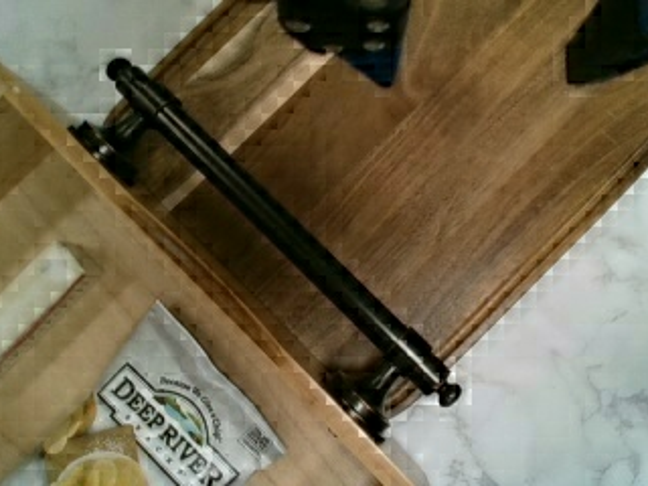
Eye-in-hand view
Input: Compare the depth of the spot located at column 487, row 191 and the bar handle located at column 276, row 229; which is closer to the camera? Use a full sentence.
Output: Between the bar handle located at column 276, row 229 and the spot located at column 487, row 191, the nearer to the camera turns out to be the bar handle.
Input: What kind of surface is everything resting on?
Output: It is a white surface with grey, marble-like veining.
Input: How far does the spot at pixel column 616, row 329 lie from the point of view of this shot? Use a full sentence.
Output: The spot at pixel column 616, row 329 has a depth from the camera of 43.9 cm.
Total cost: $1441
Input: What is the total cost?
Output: The total cost is $1441.
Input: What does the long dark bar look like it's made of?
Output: It looks like dark metal.
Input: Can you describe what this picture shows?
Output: A brown wooden board or tray with a dark bar handle sits on a pale marbled surface, next to a lighter wooden piece and a Deep River snack bag, with dark gripper parts at the top edge.
